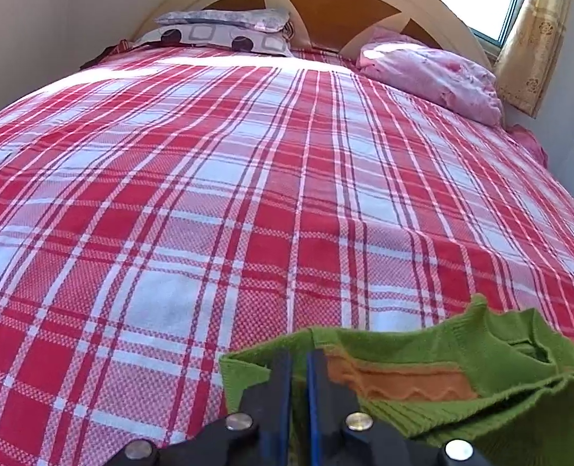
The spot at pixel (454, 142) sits 62.6 cm from the camera.
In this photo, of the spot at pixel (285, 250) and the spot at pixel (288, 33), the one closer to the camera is the spot at pixel (285, 250).
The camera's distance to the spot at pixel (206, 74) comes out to 68.1 cm.
